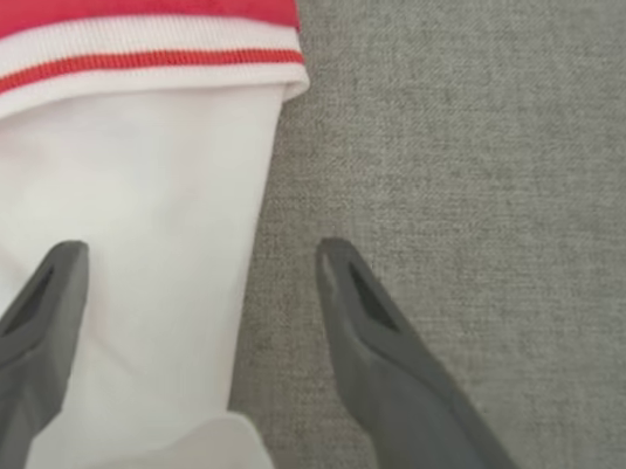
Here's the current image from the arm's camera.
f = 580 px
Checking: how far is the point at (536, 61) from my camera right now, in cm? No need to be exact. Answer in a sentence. The distance from the camera to the point at (536, 61) is 14 centimetres.
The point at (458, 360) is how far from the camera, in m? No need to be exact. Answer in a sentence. The estimated depth of the point at (458, 360) from the camera is 0.12 metres.
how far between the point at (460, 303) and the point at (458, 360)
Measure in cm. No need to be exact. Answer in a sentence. The point at (460, 303) and the point at (458, 360) are 1 centimetre apart.
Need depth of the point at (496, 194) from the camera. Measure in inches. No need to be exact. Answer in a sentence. From where the picture was taken, the point at (496, 194) is about 5 inches away.
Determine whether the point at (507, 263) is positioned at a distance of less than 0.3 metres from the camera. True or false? True
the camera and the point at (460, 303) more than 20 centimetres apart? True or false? False
